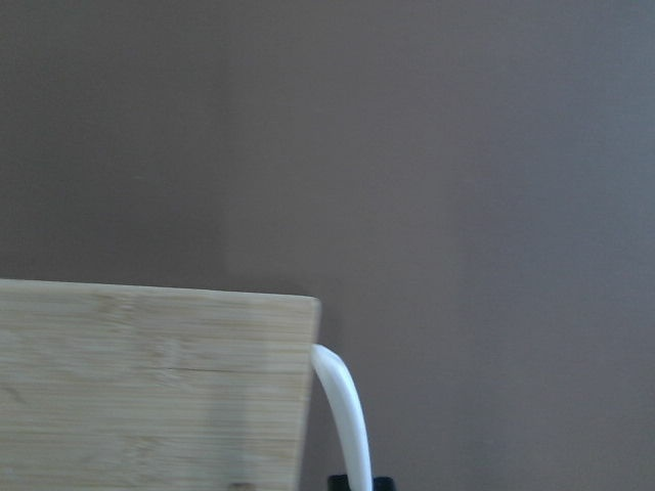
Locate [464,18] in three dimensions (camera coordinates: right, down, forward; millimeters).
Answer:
(69, -117, 242)

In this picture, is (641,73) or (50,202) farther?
(641,73)

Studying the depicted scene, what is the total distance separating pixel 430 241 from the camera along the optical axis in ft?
0.797

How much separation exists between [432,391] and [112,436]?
6.02 inches

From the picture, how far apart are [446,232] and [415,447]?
111 mm

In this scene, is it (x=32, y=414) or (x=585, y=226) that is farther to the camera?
(x=585, y=226)

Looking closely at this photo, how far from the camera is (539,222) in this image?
0.250 meters

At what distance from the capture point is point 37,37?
8.59 inches

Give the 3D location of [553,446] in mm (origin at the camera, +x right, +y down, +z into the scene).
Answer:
(119, 105, 252)

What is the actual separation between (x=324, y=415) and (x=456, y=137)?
156 mm

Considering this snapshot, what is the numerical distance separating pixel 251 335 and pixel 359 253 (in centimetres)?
6.7

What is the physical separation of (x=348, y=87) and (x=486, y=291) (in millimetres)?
125

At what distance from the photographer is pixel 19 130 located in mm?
219

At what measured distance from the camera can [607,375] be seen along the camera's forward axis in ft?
0.837

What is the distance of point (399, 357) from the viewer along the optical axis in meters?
0.242

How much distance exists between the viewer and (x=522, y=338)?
0.818 ft

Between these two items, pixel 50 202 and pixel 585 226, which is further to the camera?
pixel 585 226

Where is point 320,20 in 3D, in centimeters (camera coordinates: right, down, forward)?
(-0.3, -11.2, 23.3)

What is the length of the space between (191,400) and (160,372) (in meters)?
0.019

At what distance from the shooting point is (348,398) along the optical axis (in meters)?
0.176

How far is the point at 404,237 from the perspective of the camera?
241 millimetres
